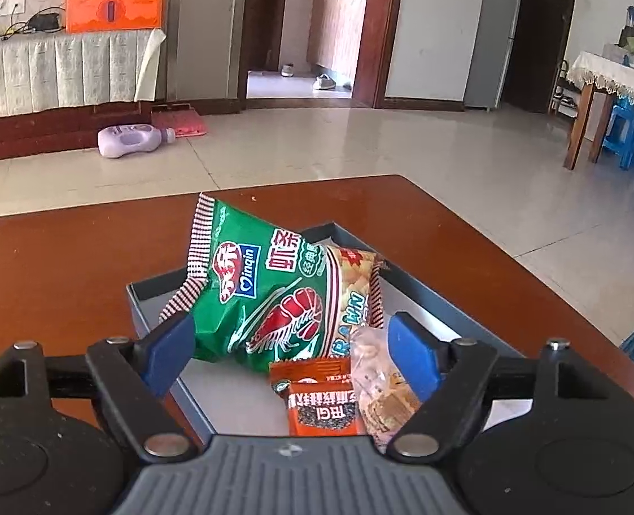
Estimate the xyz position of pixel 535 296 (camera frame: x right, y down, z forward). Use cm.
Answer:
(21.4, 4.2, 37.3)

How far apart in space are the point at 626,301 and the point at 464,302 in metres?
1.356

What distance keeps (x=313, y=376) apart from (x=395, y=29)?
2.857m

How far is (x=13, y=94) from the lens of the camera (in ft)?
4.350

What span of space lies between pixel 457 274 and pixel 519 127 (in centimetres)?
341.7

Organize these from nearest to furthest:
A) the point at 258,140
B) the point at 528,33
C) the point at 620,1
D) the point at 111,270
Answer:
1. the point at 111,270
2. the point at 258,140
3. the point at 620,1
4. the point at 528,33

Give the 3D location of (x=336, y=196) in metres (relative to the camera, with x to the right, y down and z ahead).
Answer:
(0.024, -0.072, 0.495)

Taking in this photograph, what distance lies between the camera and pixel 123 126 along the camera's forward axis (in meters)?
1.642

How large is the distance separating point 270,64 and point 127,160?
2441 millimetres

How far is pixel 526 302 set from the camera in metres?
0.364

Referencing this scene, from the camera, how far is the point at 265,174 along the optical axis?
165.3 centimetres

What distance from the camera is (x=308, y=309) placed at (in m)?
0.235

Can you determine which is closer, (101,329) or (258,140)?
(101,329)

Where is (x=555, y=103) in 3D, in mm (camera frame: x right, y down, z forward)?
(2642, -1606, 3834)

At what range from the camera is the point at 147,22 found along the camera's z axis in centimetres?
144.7

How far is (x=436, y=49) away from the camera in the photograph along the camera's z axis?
109.02 inches

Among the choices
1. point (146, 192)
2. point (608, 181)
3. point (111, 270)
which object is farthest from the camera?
point (608, 181)

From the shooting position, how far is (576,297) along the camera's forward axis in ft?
4.037

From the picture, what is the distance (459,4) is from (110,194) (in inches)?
110.12

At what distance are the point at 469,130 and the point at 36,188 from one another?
8.805 feet

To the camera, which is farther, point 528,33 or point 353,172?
point 528,33

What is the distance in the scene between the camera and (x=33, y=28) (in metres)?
1.471

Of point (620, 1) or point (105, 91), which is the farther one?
point (620, 1)
